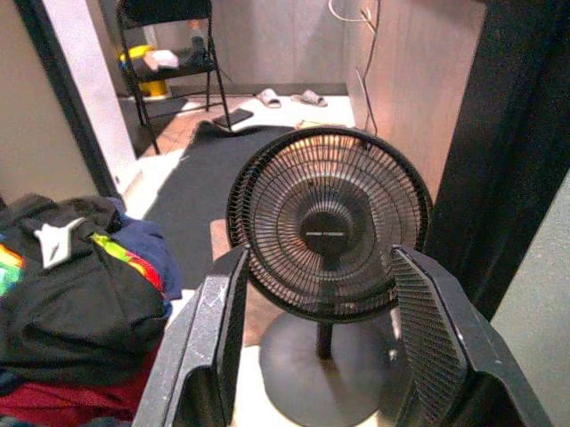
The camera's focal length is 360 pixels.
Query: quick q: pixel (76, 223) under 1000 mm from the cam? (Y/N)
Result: Y
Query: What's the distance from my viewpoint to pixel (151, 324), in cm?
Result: 37.1
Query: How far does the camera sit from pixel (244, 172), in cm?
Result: 57.5
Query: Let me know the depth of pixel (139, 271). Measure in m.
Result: 0.425
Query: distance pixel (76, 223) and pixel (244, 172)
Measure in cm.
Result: 24.6
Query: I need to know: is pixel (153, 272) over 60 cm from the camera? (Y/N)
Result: N
